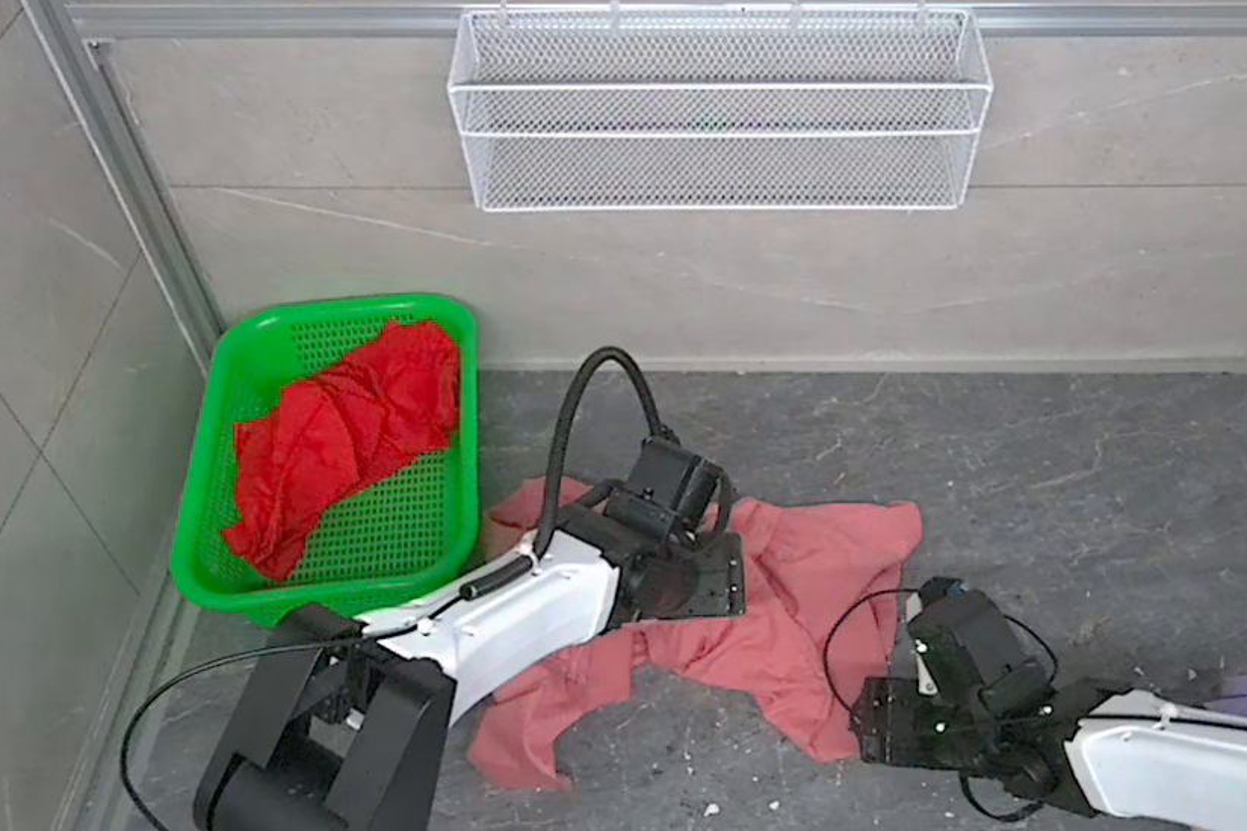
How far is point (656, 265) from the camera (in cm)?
116.0
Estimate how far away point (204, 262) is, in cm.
115.6
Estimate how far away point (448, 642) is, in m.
0.547
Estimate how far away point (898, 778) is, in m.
0.930
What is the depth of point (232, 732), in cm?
52.0
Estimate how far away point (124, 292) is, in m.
1.072
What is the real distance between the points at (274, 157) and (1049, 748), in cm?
87.2
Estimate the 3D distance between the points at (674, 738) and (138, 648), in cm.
53.8
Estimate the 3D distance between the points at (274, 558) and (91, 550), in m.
0.161
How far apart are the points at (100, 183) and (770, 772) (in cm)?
81.8
